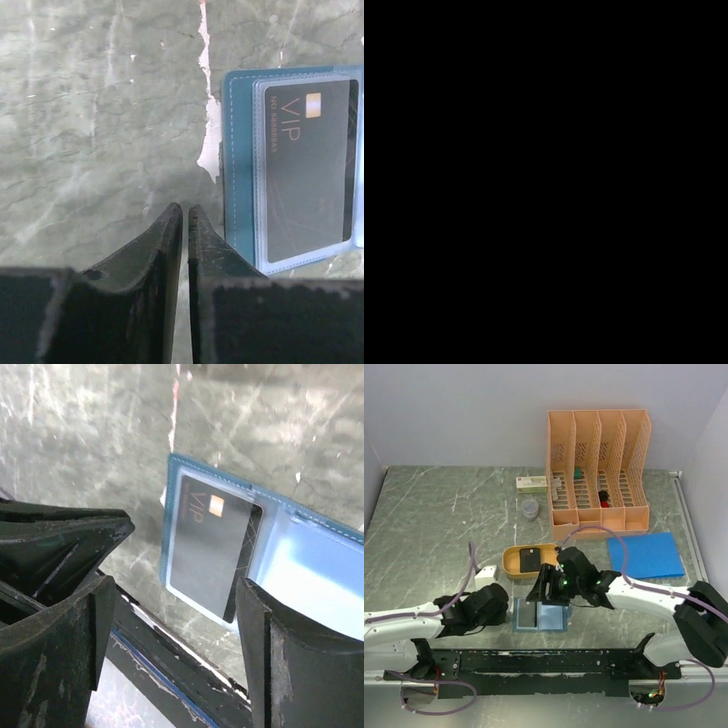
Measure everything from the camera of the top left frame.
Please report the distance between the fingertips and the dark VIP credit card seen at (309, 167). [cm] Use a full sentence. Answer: The separation between the fingertips and the dark VIP credit card seen at (309, 167) measures 6.7 cm.
